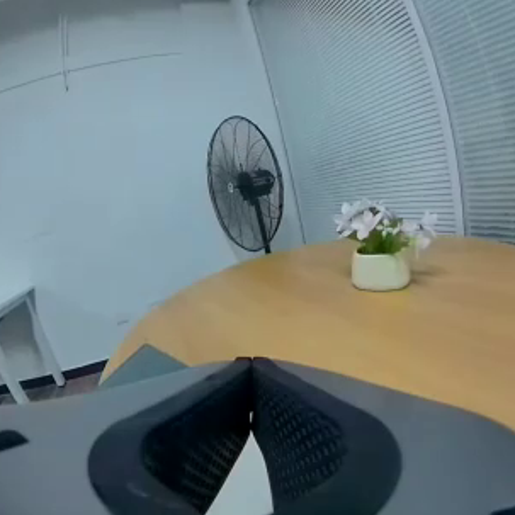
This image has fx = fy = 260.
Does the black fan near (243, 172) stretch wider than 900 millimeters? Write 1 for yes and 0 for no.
0

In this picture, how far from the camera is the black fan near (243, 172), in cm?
Maybe 143.3 centimeters.

